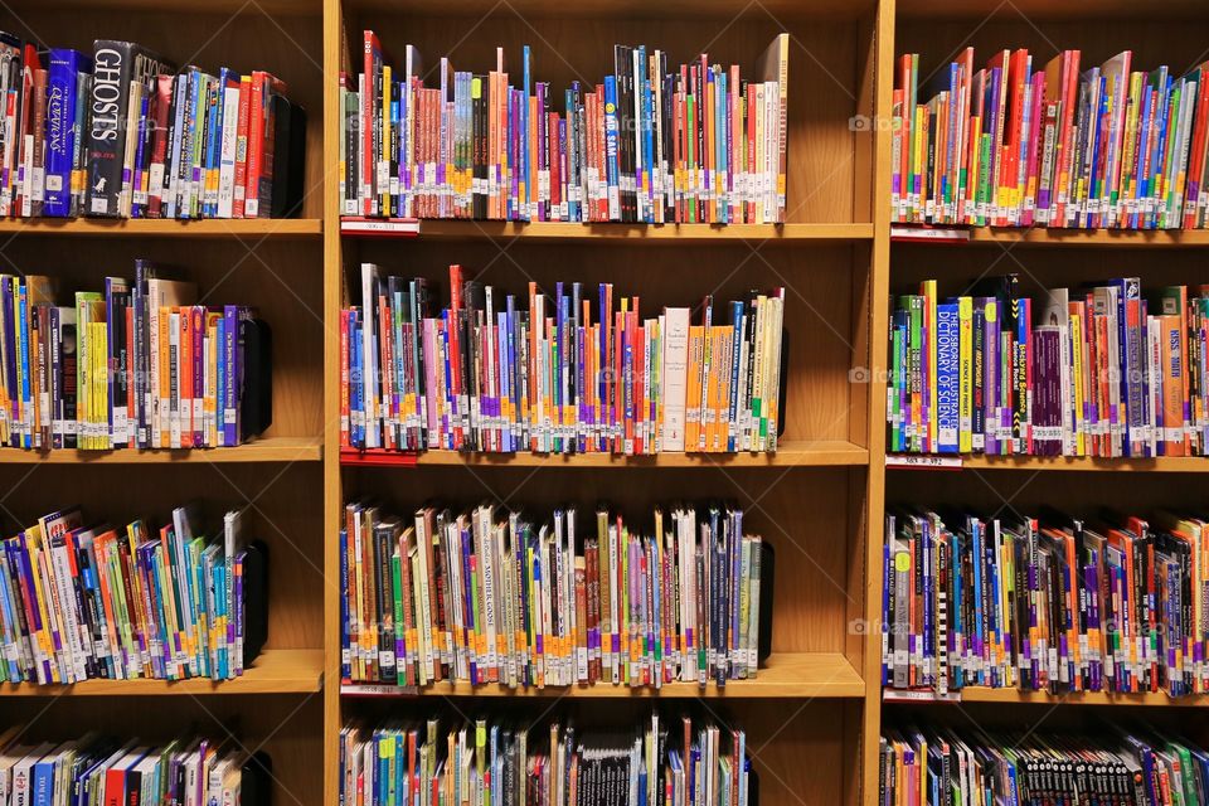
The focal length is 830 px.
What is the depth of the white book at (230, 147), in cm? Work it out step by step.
Endpoints: (232, 80), (225, 217)
True size ≈ 28.1 cm
Size in pixels = sqrt((232 - 225)^2 + (217 - 80)^2) = 137 px
Distance = focal length * true size / size in pixels = 830 * 28.1 / 137 = 170.2 cm
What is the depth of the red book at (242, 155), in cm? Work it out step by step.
Endpoints: (245, 75), (237, 218)
True size ≈ 29.5 cm
Size in pixels = sqrt((245 - 237)^2 + (218 - 75)^2) = 143 px
Distance = focal length * true size / size in pixels = 830 * 29.5 / 143 = 171.2 cm
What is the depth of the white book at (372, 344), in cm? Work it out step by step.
Endpoints: (369, 264), (372, 449)
True size ≈ 37.8 cm
Size in pixels = sqrt((372 - 369)^2 + (449 - 264)^2) = 185 px
Distance = focal length * true size / size in pixels = 830 * 37.8 / 185 = 169.6 cm
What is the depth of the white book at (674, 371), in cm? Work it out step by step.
Endpoints: (675, 308), (675, 451)
True size ≈ 29.8 cm
Size in pixels = 451 - 308 = 143 px
Distance = focal length * true size / size in pixels = 830 * 29.8 / 143 = 173.0 cm
